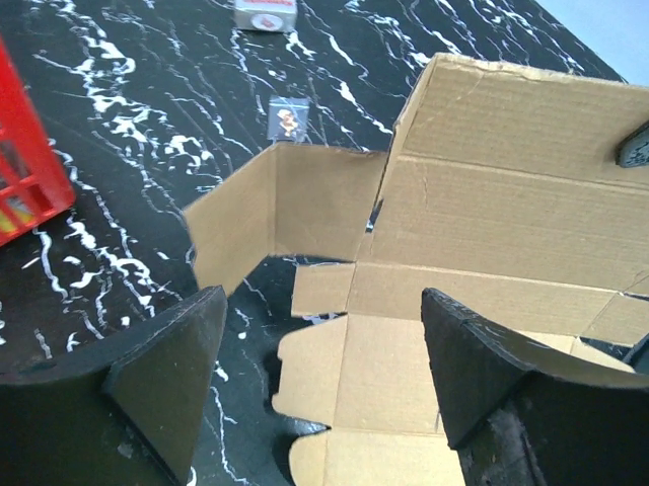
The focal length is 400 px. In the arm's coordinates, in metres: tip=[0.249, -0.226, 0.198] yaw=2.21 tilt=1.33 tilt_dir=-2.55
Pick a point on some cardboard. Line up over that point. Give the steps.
Cardboard: pixel (512, 213)
Where the gripper would land: (281, 368)
Error right in the image ~ 0.097 m
Error up in the image ~ 0.053 m
Image right, in the arm's axes = (cos(yaw), sin(yaw)) = (cos(2.21), sin(2.21)) = (-0.597, 0.803)
Image up, in the arm's axes = (-sin(yaw), cos(yaw)) = (-0.803, -0.597)
Move = error right * image right + error up * image up = 0.097 * (-0.597, 0.803) + 0.053 * (-0.803, -0.597) = (-0.100, 0.046) m
Target = tip + move = (0.249, -0.226) + (-0.100, 0.046) = (0.149, -0.180) m
Distance to move = sqrt((-0.100)**2 + 0.046**2) = 0.110 m
Lined up before the move (within 0.02 m)? 0.110 >= 0.02, so no
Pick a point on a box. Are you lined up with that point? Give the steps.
Box: pixel (271, 15)
Where the gripper would land: (281, 368)
Error right in the image ~ -0.035 m
Error up in the image ~ 0.379 m
Image right, in the arm's axes = (cos(yaw), sin(yaw)) = (cos(2.21), sin(2.21)) = (-0.597, 0.803)
Image up, in the arm's axes = (-sin(yaw), cos(yaw)) = (-0.803, -0.597)
Move = error right * image right + error up * image up = -0.035 * (-0.597, 0.803) + 0.379 * (-0.803, -0.597) = (-0.283, -0.254) m
Target = tip + move = (0.249, -0.226) + (-0.283, -0.254) = (-0.034, -0.480) m
Distance to move = sqrt((-0.283)**2 + (-0.254)**2) = 0.380 m
Lined up (within 0.02 m)? 0.380 >= 0.02, so no
